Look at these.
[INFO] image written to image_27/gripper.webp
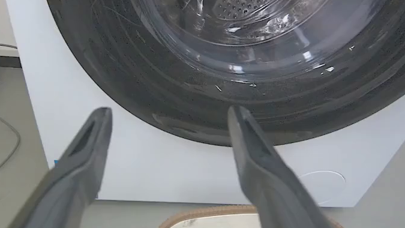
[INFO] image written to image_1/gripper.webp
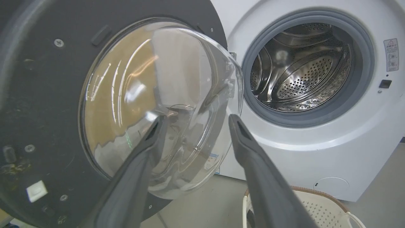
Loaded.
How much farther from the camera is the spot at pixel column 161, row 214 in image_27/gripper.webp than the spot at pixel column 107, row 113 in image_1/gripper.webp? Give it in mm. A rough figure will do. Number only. 412
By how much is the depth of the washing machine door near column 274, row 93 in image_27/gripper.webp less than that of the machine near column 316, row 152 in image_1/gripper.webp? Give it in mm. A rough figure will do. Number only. 87
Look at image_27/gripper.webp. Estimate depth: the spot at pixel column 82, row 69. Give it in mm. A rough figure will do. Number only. 389
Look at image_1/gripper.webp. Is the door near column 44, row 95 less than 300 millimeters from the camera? Yes.
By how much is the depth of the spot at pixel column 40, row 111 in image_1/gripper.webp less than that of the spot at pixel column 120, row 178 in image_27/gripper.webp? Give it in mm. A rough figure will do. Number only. 389
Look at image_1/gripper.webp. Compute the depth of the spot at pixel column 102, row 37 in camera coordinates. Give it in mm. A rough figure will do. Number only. 178
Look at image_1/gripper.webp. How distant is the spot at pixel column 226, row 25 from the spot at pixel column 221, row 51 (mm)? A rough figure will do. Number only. 229
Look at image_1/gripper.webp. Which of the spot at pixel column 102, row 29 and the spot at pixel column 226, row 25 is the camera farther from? spot at pixel column 226, row 25
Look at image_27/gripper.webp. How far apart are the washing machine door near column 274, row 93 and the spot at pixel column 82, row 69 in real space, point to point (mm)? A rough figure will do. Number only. 270
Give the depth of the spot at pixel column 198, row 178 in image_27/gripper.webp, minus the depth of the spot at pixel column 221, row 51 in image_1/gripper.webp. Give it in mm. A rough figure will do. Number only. 304
